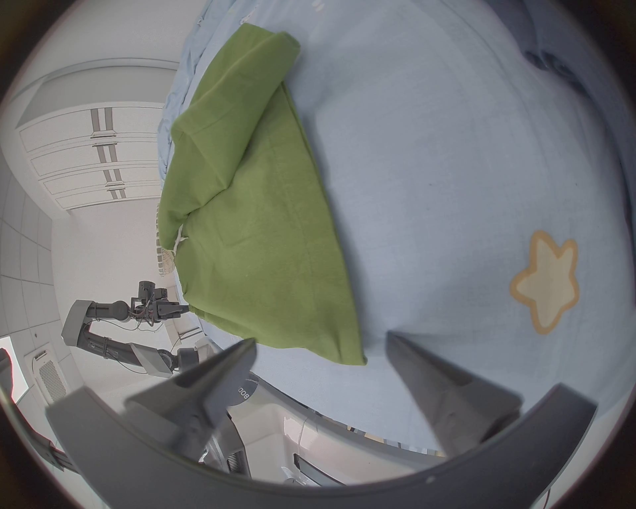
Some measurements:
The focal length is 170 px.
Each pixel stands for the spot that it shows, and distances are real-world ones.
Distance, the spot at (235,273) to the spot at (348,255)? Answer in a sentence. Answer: Measured point to point, the spot at (235,273) and the spot at (348,255) are 12.8 centimeters apart.
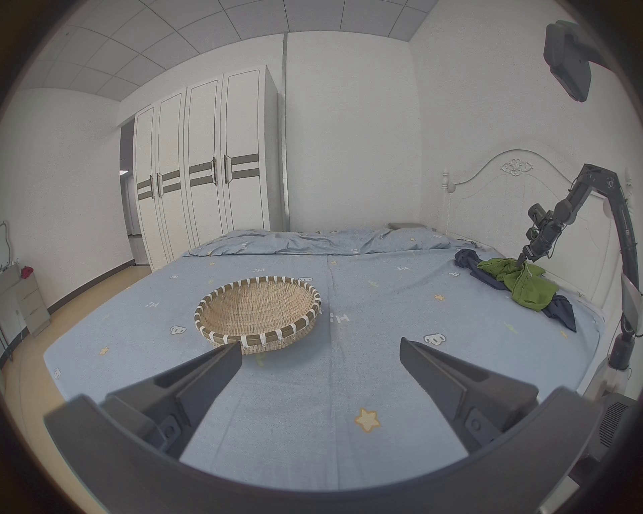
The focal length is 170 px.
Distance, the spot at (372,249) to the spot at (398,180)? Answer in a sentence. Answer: Measured point to point, the spot at (372,249) and the spot at (398,180) are 134.6 centimeters apart.
